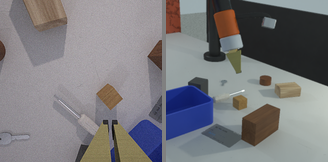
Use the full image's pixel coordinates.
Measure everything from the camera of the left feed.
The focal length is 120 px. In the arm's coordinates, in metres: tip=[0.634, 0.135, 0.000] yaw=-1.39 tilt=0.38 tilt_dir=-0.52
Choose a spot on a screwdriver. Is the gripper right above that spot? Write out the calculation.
Screwdriver: pixel (81, 118)
Where the gripper would land: (93, 98)
Offset right in the image ≈ -0.023 m
Offset up in the image ≈ -0.028 m
Image right, in the arm's axes = (cos(yaw), sin(yaw)) = (cos(-1.39), sin(-1.39)) = (0.180, -0.984)
Image up, in the arm's axes = (-sin(yaw), cos(yaw)) = (0.984, 0.180)
Move = offset right · image right + offset up · image up = -0.023 · (0.180, -0.984) + (-0.028) · (0.984, 0.180) = (-0.032, 0.018) m
Target = tip + move = (0.634, 0.135) + (-0.032, 0.018) = (0.602, 0.153) m
Distance to move = √((-0.032)² + 0.018²) = 0.037 m
Lined up (within 0.02 m)? 0.037 ≥ 0.02, so no
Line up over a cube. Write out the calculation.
Cube: pixel (109, 96)
Where the gripper would land: (93, 98)
Offset right in the image ≈ 0.021 m
Offset up in the image ≈ 0.010 m
Image right, in the arm's axes = (cos(yaw), sin(yaw)) = (cos(-1.39), sin(-1.39)) = (0.180, -0.984)
Image up, in the arm's axes = (-sin(yaw), cos(yaw)) = (0.984, 0.180)
Move = offset right · image right + offset up · image up = 0.021 · (0.180, -0.984) + 0.010 · (0.984, 0.180) = (0.014, -0.019) m
Target = tip + move = (0.634, 0.135) + (0.014, -0.019) = (0.648, 0.116) m
Distance to move = √(0.014² + (-0.019)²) = 0.024 m
Already lined up (within 0.02 m)? 0.024 ≥ 0.02, so no
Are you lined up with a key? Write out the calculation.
Key: pixel (9, 137)
Where the gripper would land: (93, 98)
Offset right in the image ≈ -0.136 m
Offset up in the image ≈ -0.051 m
Image right, in the arm's axes = (cos(yaw), sin(yaw)) = (cos(-1.39), sin(-1.39)) = (0.180, -0.984)
Image up, in the arm's axes = (-sin(yaw), cos(yaw)) = (0.984, 0.180)
Move = offset right · image right + offset up · image up = -0.136 · (0.180, -0.984) + (-0.051) · (0.984, 0.180) = (-0.075, 0.125) m
Target = tip + move = (0.634, 0.135) + (-0.075, 0.125) = (0.559, 0.260) m
Distance to move = √((-0.075)² + 0.125²) = 0.146 m
Lined up (within 0.02 m)? 0.146 ≥ 0.02, so no
